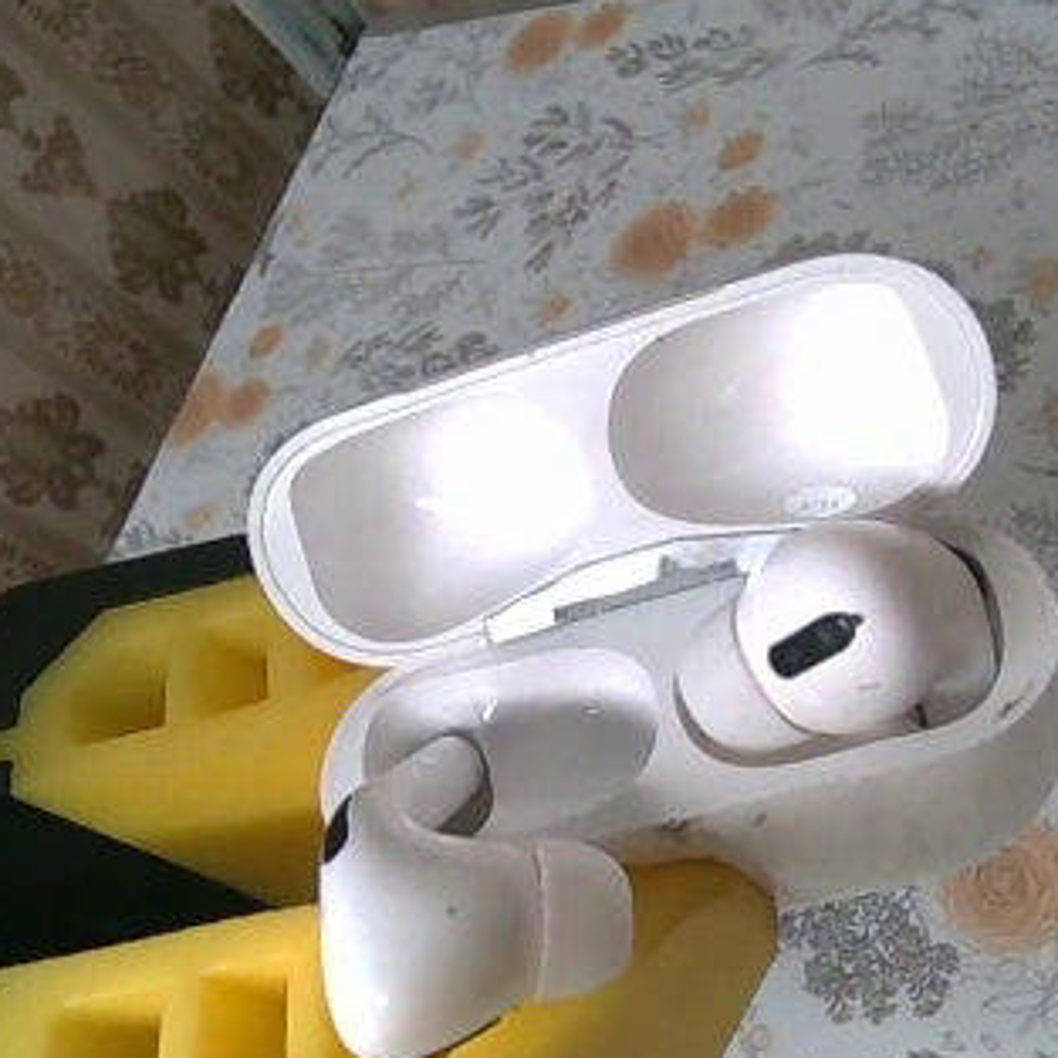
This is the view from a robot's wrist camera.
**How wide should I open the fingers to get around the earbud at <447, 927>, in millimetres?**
19

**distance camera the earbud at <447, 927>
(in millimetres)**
89

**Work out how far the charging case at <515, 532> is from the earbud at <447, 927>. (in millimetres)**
35

